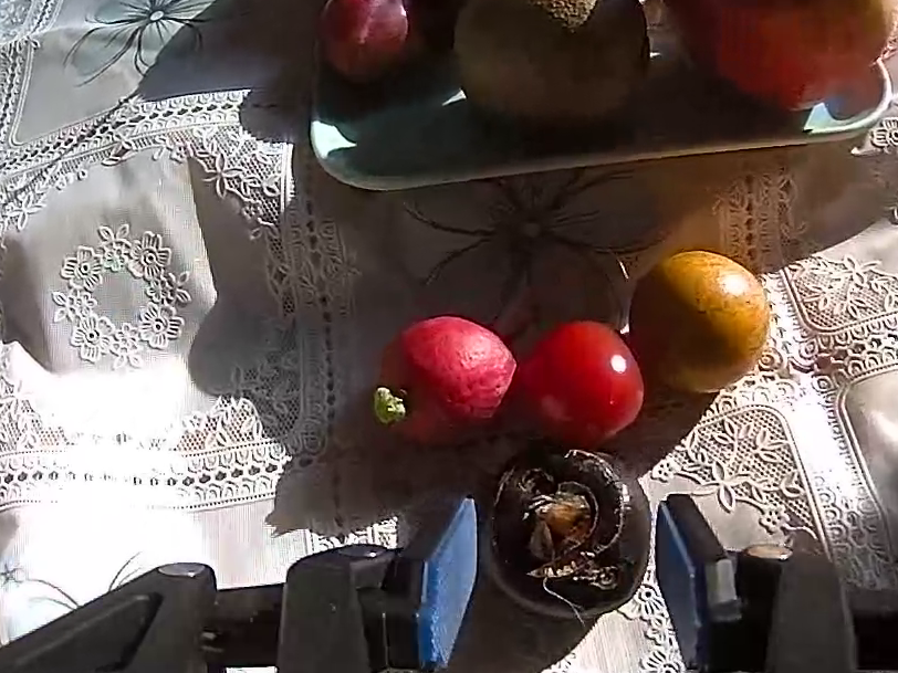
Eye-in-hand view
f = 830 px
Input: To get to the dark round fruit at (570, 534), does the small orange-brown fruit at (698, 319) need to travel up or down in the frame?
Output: Down
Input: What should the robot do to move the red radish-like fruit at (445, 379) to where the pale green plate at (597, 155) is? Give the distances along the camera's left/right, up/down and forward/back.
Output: Right 3.9 centimeters; up 6.3 centimeters; forward 3.3 centimeters
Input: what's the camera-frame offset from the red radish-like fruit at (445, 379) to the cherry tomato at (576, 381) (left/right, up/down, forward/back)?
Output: Right 3.3 centimeters; down 0.1 centimeters; forward 0.2 centimeters
